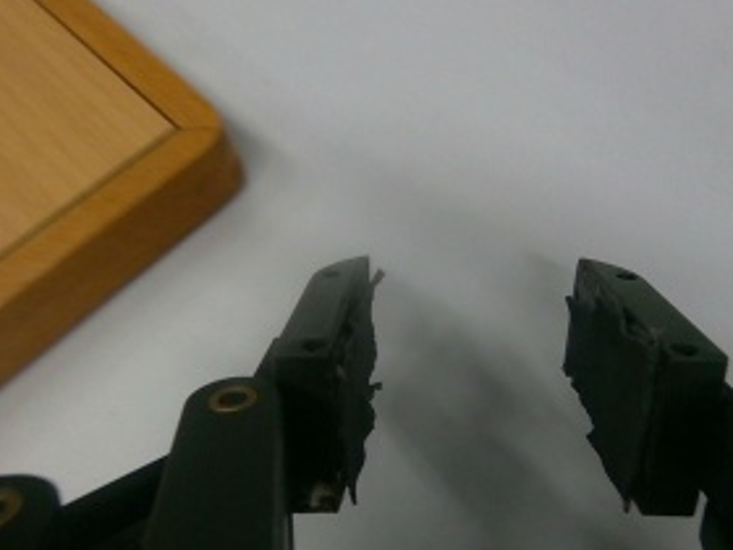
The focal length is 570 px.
[INFO] farther item, pixel (616, 415) vs pixel (668, 3): pixel (668, 3)
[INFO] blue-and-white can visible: false
[INFO] the tray at (19, 163) z-depth: 12.6 cm
[INFO] depth at pixel (729, 132): 13.9 cm
